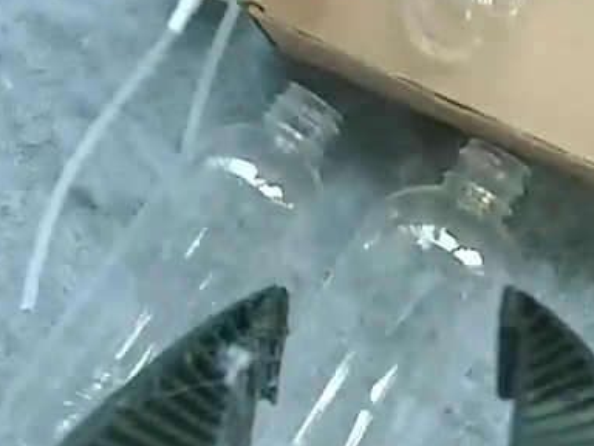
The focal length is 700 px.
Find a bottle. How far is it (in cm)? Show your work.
Location: (385, 339)
Opposite edges: (310, 308), (446, 396)
Size in pixels = sqrt((446 - 310)^2 + (396 - 308)^2) = 162 px
Actual size: about 4.4 cm
Distance from the camera = focal length * actual size / size in pixels = 700 * 4.4 / 162 = 19.0 cm
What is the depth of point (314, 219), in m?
0.200
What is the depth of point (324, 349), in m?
0.194
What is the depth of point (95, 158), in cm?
21.2
